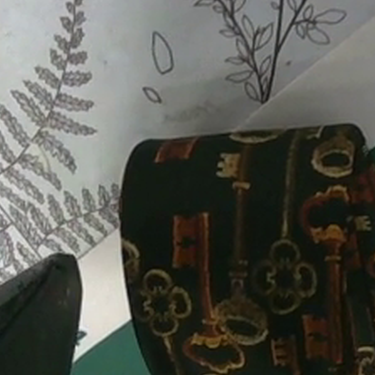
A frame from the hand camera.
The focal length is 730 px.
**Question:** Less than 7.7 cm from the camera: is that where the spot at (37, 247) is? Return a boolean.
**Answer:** False

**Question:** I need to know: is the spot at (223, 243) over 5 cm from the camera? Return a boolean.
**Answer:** True

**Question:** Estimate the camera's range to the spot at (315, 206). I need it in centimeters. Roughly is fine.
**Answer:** 12 cm.

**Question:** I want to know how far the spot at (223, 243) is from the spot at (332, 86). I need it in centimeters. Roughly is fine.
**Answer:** 4 cm.

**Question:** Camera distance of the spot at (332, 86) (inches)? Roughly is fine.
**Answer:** 5 in.

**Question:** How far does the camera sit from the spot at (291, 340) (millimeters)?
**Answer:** 124 mm.

